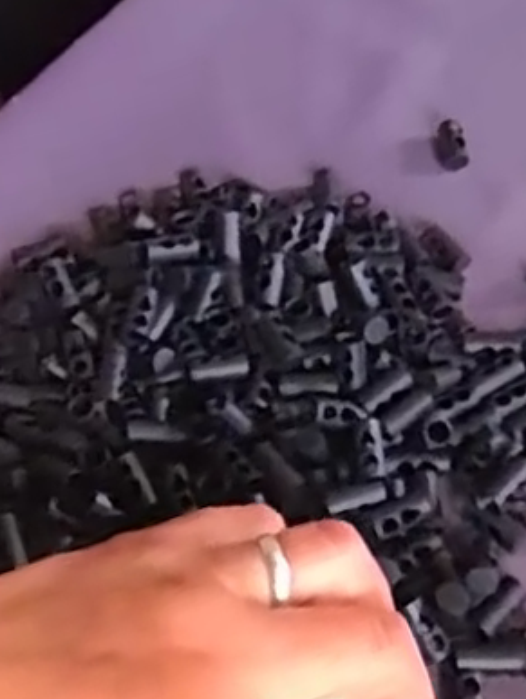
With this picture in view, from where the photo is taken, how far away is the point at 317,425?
0.33m

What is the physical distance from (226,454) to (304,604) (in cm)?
8.2

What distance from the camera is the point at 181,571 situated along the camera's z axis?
0.832 ft

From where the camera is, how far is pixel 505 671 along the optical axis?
306 mm

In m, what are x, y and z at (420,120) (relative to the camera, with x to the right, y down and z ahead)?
(0.059, -0.087, 0.420)

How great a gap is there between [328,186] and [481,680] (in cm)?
18.1

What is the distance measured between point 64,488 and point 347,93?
7.64 inches

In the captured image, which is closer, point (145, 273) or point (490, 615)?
point (490, 615)

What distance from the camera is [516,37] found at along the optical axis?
0.43 meters

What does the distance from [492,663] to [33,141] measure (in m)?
0.25

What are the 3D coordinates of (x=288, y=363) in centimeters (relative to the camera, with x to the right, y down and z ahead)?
(0.8, 0.4, 34.4)

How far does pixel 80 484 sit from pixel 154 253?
81 mm

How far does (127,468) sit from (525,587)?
12.0 cm

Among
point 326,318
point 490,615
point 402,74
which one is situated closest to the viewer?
point 490,615

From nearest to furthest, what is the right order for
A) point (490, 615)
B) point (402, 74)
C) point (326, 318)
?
point (490, 615), point (326, 318), point (402, 74)

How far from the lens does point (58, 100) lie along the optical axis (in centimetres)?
43.2

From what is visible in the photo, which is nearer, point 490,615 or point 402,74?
point 490,615

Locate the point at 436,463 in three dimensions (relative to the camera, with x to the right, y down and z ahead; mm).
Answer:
(52, 34, 337)

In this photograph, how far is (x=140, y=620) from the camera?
0.782 feet

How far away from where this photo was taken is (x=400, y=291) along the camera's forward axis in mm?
360

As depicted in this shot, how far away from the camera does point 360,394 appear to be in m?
0.34

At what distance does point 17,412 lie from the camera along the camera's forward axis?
337 mm

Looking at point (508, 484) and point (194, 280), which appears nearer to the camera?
point (508, 484)
